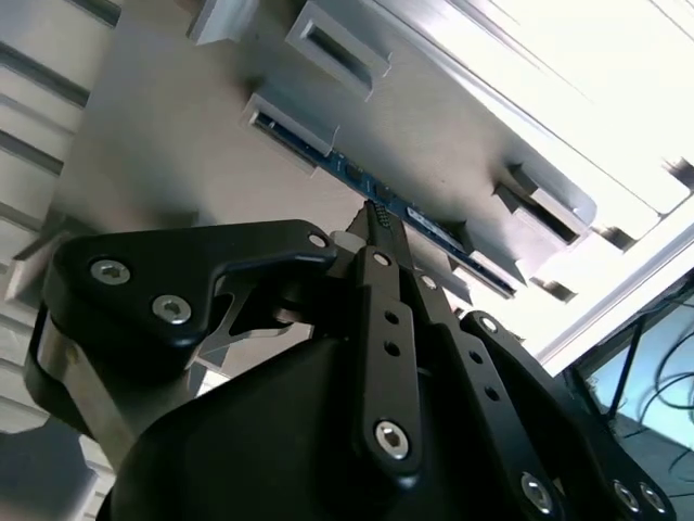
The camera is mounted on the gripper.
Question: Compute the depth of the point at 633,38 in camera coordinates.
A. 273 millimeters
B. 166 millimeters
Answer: B. 166 millimeters

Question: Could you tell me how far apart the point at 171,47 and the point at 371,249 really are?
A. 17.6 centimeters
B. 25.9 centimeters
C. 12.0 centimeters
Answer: C. 12.0 centimeters

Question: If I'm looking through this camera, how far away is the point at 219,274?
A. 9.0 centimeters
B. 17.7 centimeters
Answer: A. 9.0 centimeters

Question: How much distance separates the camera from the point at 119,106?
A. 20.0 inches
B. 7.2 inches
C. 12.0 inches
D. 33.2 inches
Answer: B. 7.2 inches

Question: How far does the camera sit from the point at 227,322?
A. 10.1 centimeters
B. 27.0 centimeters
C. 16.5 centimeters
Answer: A. 10.1 centimeters

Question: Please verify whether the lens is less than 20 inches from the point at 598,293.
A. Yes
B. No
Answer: A. Yes

